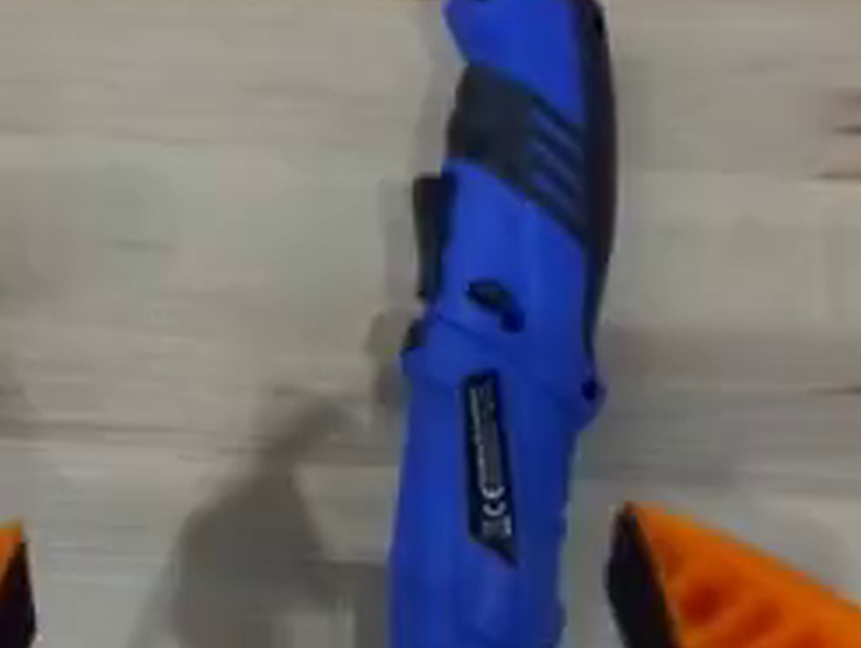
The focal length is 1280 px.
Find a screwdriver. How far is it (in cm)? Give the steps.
Location: (502, 366)
Endpoints: (405, 379), (600, 395)
Size in the image = √((600 − 405)² + (395 − 379)²) = 196 px
Real size ≈ 5.5 cm
Depth = focal length × real size / size in the image = 1280 × 5.5 / 196 = 35.9 cm
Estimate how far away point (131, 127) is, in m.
0.384
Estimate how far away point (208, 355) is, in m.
0.384
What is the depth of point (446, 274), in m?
0.346
